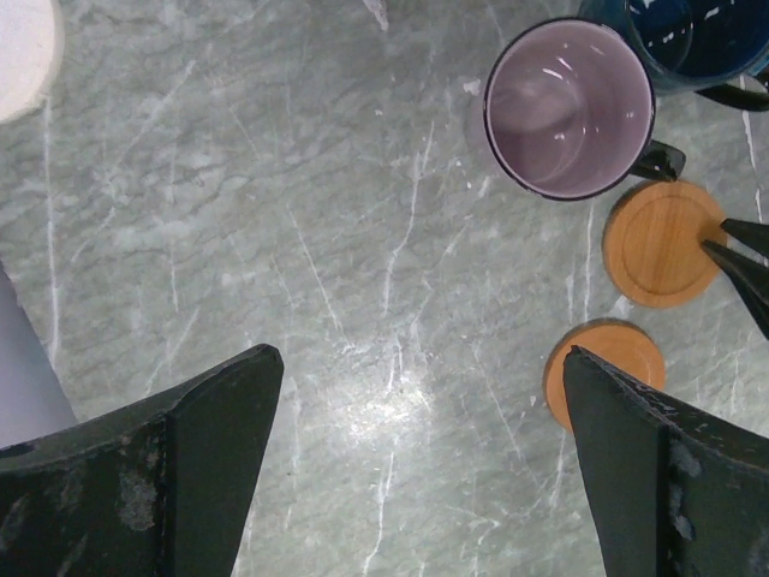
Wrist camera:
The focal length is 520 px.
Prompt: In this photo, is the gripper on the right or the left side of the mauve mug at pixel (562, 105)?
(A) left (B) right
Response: (A) left

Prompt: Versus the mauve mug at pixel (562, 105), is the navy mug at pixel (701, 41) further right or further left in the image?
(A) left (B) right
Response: (B) right

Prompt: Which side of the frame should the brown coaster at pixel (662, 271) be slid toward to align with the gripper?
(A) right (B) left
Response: (B) left

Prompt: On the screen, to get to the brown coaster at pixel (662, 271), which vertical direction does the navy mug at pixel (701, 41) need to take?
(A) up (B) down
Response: (B) down

